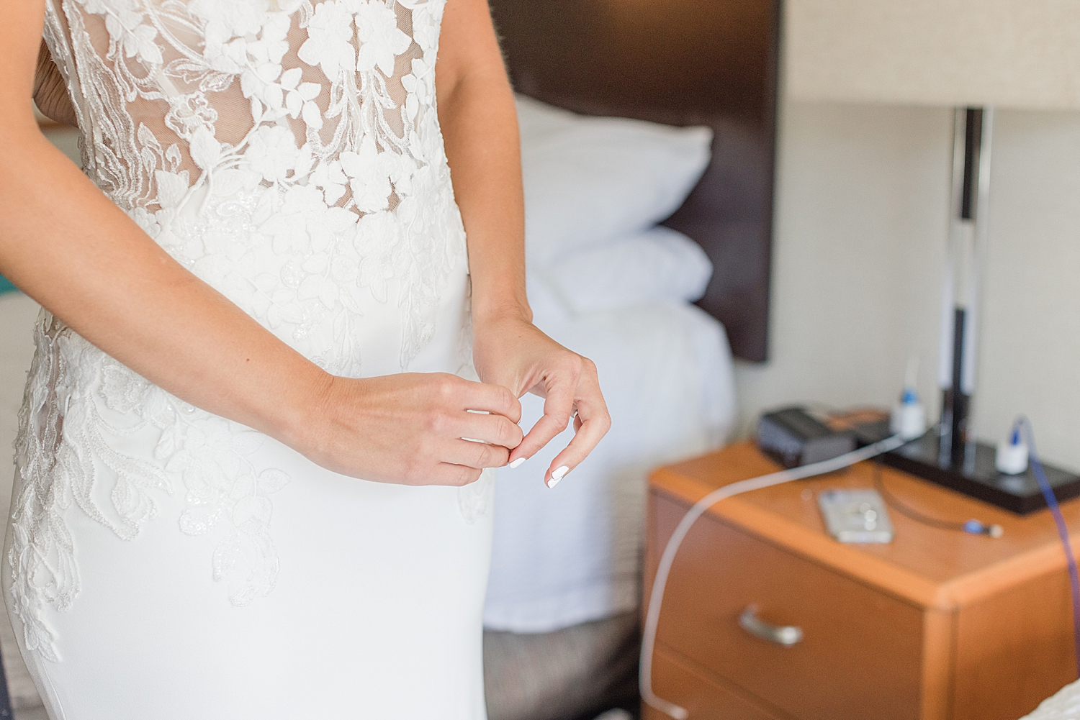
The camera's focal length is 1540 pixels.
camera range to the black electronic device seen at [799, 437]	2.31 meters
